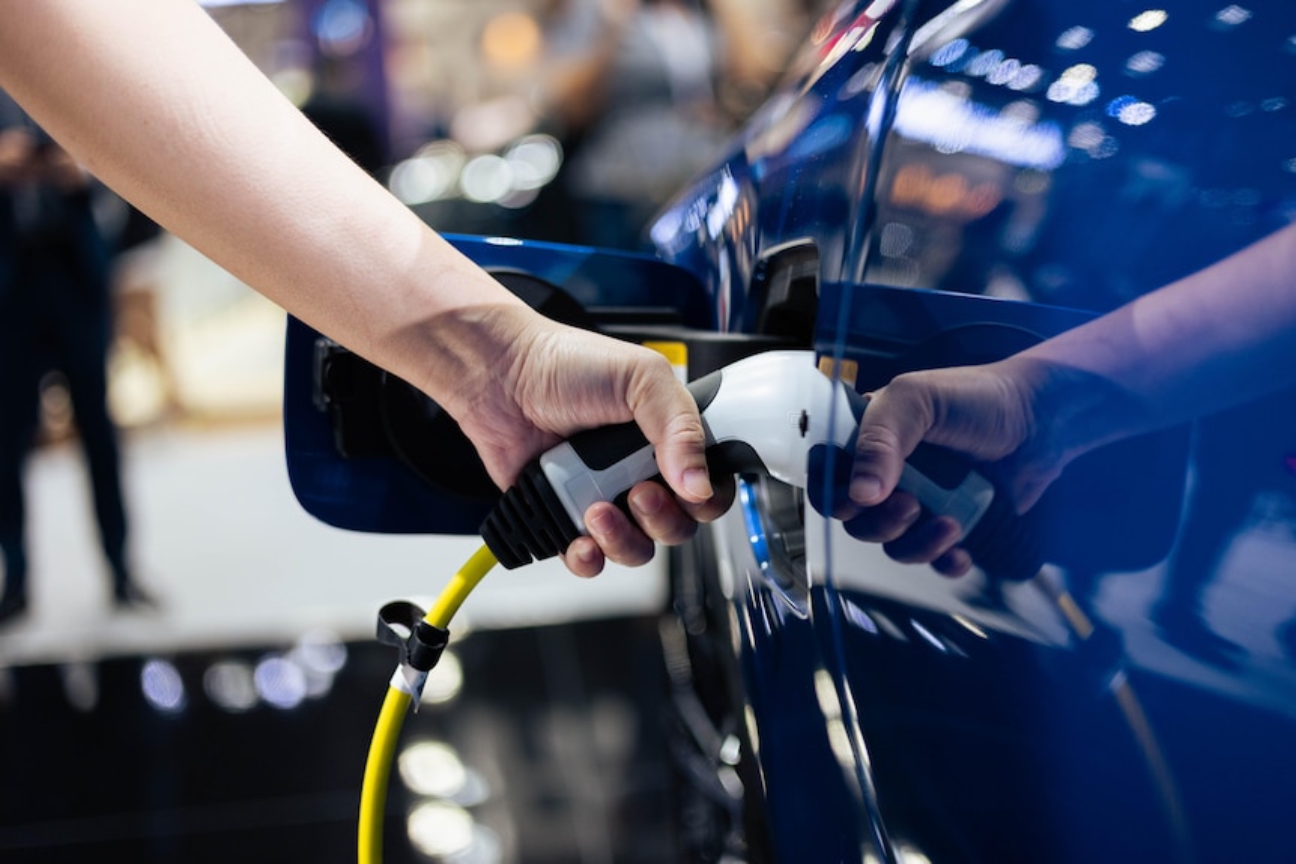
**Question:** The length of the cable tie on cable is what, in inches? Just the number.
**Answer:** 2.0

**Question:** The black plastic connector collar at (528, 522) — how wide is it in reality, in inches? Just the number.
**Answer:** 1.7

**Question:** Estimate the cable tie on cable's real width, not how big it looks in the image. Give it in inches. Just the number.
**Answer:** 1.2

